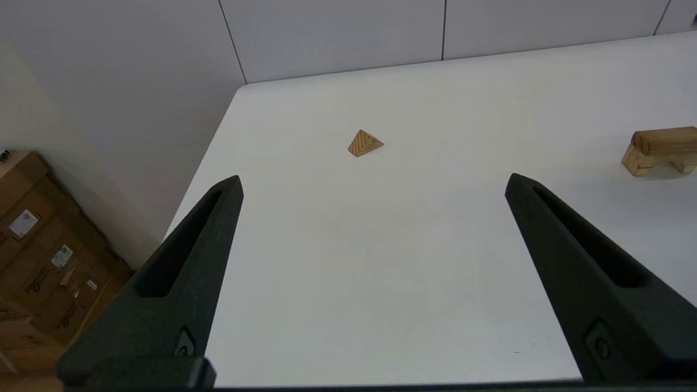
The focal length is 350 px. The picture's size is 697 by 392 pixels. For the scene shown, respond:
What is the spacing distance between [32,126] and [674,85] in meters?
1.280

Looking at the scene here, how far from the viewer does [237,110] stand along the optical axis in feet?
2.068

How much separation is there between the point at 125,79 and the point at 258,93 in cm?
28.1

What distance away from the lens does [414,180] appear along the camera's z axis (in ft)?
1.445

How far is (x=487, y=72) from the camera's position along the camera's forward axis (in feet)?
2.083

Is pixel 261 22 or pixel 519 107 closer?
pixel 519 107

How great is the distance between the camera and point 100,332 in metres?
0.062

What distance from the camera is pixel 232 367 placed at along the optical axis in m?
0.292

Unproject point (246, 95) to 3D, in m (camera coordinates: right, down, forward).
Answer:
(-0.205, -0.203, 0.673)

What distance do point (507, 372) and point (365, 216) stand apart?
20.5cm

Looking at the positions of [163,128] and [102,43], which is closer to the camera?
[102,43]

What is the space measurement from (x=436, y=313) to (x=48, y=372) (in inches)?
52.34

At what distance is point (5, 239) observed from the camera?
79.2cm

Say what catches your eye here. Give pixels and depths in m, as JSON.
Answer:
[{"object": "triangular block", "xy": [365, 144], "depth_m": 0.496}, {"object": "arched block", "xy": [648, 164], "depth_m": 0.386}, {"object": "rectangular block", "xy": [665, 139], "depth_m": 0.370}]

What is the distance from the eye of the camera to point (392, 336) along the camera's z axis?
29.7cm

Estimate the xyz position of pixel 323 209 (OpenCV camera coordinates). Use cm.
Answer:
(-3.6, 1.0, 41.9)

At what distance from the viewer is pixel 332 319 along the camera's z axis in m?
0.314

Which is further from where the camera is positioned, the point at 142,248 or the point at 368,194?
the point at 142,248
